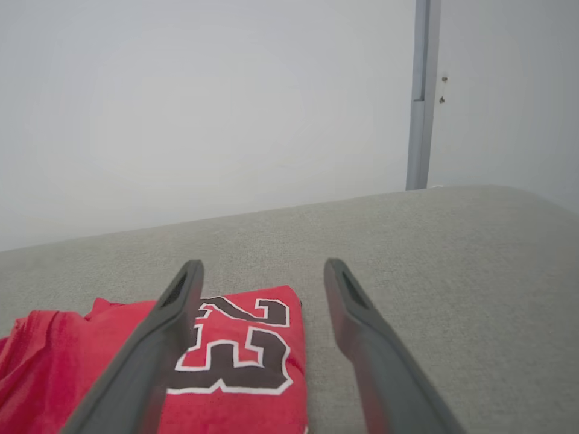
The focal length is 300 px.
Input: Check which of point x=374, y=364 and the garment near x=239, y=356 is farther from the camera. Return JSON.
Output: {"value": "garment near x=239, y=356"}
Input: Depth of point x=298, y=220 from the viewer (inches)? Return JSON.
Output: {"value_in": 15.5}
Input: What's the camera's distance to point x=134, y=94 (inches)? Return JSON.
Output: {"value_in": 20.2}
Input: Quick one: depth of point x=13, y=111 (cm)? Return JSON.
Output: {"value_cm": 49.7}
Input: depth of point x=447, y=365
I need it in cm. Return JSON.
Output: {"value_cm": 20.4}
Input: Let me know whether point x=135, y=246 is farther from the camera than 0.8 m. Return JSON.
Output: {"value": false}
